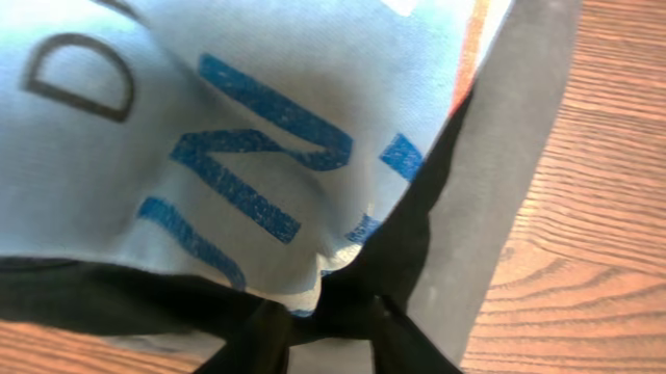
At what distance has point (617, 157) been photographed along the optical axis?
0.20 metres

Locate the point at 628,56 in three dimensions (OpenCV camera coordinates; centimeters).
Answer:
(17.2, -7.7, 19.6)

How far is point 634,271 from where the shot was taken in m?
0.20

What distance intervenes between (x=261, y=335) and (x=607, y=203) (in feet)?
0.73

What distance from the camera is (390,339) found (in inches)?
2.76

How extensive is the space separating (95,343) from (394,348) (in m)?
0.26

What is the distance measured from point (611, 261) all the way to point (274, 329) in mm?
222

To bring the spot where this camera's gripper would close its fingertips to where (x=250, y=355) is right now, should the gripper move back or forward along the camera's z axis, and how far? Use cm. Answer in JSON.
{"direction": "back", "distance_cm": 3.5}

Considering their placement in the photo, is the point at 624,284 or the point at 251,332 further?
the point at 624,284

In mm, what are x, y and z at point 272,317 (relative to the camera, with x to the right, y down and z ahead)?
(-14, 29, 76)

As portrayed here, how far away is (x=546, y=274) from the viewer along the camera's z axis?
206mm

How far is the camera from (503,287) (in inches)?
8.22

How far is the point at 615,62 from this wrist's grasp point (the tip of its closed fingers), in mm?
223

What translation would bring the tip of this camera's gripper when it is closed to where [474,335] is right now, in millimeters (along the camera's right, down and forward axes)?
(89, 59, 117)

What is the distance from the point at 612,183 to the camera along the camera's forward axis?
7.87 inches

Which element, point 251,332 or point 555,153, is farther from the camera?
point 555,153

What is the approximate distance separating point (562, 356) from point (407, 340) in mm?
205

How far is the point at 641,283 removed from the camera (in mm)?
201

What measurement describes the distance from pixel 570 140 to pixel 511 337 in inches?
4.97

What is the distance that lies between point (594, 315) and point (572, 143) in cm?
10.6

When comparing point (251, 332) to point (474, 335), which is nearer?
point (251, 332)

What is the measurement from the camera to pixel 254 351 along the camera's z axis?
0.202 ft

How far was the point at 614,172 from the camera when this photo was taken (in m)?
0.20

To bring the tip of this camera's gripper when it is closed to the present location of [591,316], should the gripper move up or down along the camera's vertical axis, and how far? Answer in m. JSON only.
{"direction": "down", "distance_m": 0.045}

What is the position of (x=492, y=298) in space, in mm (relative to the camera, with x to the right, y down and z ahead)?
(99, 69, 210)
